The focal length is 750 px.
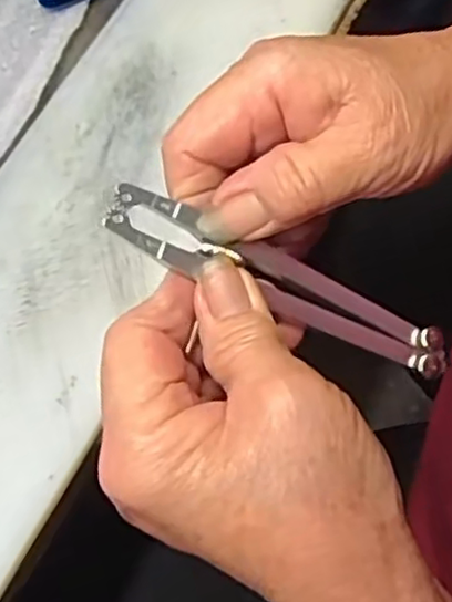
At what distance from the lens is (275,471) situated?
0.176m

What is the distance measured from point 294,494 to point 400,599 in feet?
0.115

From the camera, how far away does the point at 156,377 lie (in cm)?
19.1

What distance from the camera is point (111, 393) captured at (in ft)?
0.633

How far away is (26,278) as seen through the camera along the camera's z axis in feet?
0.967

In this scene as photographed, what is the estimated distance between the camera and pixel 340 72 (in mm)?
206

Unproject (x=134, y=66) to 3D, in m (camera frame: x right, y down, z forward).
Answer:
(-0.040, -0.103, 0.328)

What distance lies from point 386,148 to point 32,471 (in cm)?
16.3

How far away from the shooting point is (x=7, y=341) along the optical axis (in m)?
0.286

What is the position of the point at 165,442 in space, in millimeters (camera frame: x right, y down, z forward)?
(-14, 34, 181)

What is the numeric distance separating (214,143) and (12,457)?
134 mm

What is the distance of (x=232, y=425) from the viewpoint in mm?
181

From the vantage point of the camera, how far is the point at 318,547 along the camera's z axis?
0.568 ft

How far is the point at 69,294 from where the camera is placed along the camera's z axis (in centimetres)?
29.1

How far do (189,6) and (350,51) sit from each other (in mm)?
153

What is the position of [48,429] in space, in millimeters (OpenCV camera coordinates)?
(-63, 45, 271)

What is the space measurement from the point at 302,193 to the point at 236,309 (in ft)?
0.123

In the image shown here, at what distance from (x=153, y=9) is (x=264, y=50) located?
149mm
